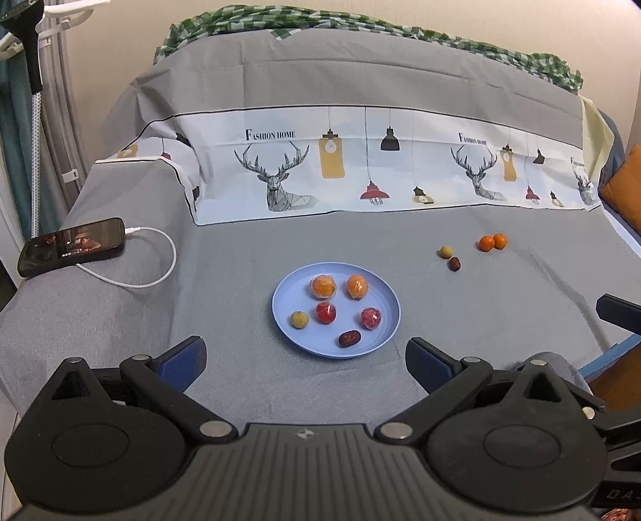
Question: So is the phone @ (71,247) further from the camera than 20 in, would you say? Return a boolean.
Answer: False

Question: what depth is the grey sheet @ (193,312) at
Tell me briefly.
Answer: Depth: 18.2 in.

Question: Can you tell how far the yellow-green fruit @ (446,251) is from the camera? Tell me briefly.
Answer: It's about 23.8 in away.

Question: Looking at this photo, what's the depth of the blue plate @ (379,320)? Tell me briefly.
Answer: The blue plate @ (379,320) sits about 17.9 in away.

